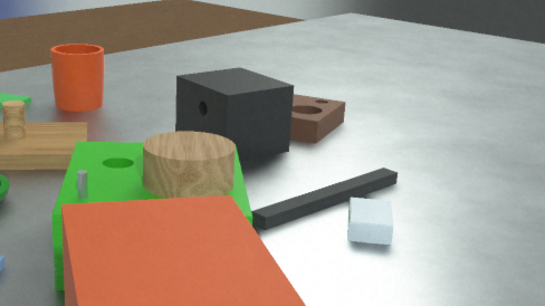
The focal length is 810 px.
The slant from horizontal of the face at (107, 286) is 0°.
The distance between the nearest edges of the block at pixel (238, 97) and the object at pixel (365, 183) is 8cm.
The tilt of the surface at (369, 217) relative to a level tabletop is 1°.
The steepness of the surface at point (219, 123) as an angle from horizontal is 90°.
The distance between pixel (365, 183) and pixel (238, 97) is 11cm.
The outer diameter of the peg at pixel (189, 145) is 5cm.
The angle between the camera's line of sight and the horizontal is 19°.
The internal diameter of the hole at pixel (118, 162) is 2cm.
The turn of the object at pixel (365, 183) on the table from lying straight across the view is 46°.
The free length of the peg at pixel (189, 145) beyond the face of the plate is 2cm.
